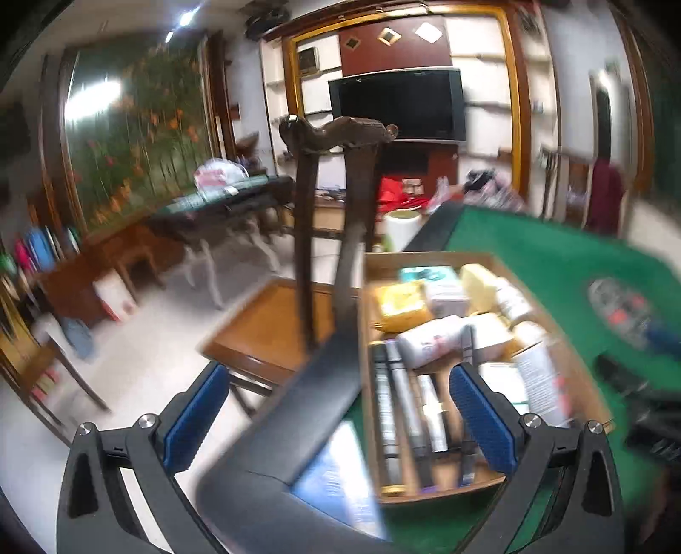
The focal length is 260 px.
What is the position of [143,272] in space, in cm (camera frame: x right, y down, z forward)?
(-188.3, -14.0, 201.8)

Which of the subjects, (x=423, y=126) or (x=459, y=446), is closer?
(x=459, y=446)

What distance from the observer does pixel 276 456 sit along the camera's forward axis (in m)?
0.178

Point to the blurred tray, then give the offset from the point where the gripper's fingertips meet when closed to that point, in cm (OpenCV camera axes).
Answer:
(426, 258), offset (12.4, -7.6, 22.6)

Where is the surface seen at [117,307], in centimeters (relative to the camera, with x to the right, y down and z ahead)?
(-190.8, 16.8, 166.2)

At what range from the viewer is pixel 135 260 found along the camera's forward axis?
1874 millimetres

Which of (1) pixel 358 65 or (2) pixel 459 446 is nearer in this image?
(2) pixel 459 446

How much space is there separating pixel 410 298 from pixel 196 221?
1.333 metres

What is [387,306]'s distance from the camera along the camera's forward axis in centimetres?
27.7

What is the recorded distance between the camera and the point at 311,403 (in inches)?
8.71

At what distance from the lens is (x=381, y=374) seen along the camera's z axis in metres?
0.218

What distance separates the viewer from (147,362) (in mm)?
1294

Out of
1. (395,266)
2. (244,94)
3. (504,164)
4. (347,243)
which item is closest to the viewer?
(395,266)

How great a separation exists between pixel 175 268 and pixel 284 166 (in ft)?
5.529

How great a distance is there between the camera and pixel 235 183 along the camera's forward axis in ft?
5.172

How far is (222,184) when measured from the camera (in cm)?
152.6

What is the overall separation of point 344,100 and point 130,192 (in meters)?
2.267

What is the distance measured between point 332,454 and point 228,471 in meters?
0.090
